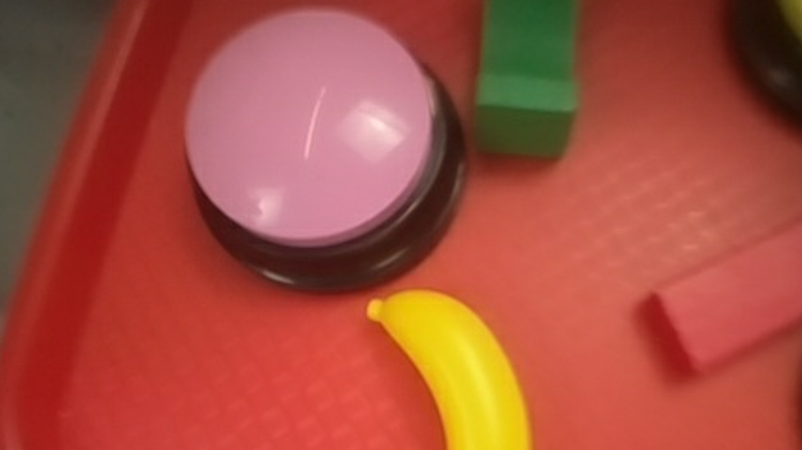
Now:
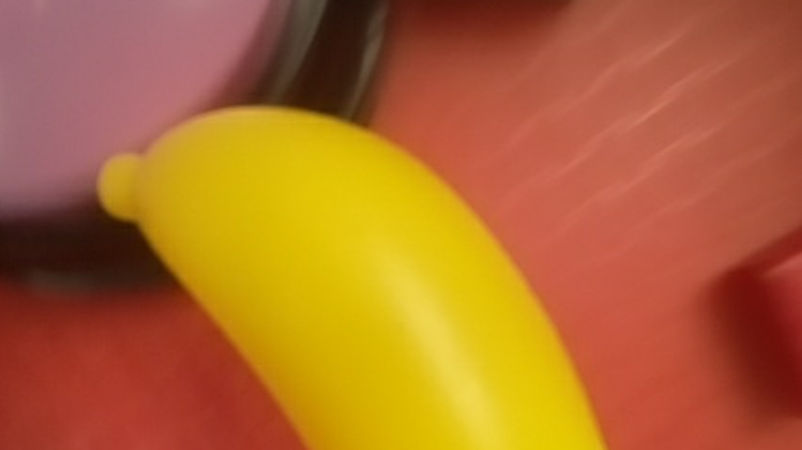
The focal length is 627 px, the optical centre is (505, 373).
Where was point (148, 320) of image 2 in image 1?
[340, 311]
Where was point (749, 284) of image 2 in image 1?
[656, 303]
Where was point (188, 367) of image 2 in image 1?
[357, 335]
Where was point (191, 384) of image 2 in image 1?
[358, 344]
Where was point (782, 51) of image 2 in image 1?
[674, 183]
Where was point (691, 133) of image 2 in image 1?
[622, 226]
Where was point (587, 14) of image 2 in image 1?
[567, 167]
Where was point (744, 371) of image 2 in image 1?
[653, 353]
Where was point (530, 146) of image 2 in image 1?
[536, 232]
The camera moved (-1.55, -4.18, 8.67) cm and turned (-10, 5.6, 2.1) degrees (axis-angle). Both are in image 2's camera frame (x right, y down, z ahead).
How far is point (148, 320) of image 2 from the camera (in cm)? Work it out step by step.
Same point in image 1: (340, 311)
Lens distortion: too large to triangulate
Depth by eye: about 9.5 cm
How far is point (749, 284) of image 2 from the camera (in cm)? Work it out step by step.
Same point in image 1: (656, 303)
Lens distortion: small
With the camera's turn undone = (656, 303) rotated by (10, -5.6, -2.1) degrees = (592, 187)
Shift in x = 592 - 749 = -157 px
Pixels from centre = 592 - 505 = 87 px
Depth = (focal length * move right - pixels from centre * move ahead) / shift = (627 * (-1.55) - 87 * 8.67) / (-157) = (-971.85 - 754.29) / (-157) = -1726.14 / (-157) = 11.0 cm
